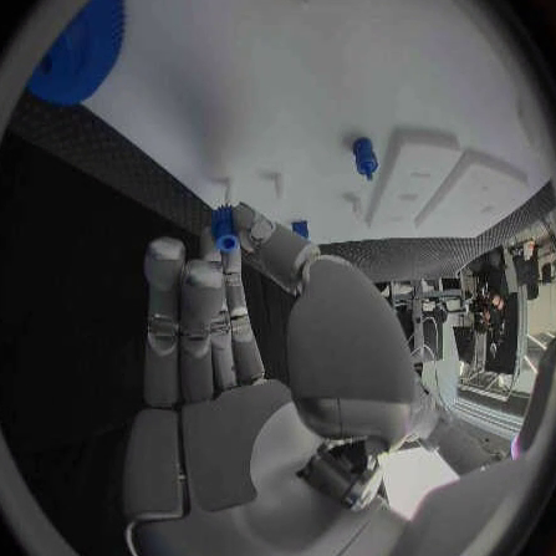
Input: What is the Euclidean distance between point (166, 198) and the blue peg @ (366, 156)? In inches, please.
Output: 6.9
Input: Which would the camera see as farther away: point (161, 158) or point (166, 198)?
Output: point (166, 198)
Input: which of point (280, 164) and point (362, 120) does the camera see from farther away
Output: point (280, 164)
Input: depth of the blue peg @ (366, 156)
In inches, please.
Output: 3.4
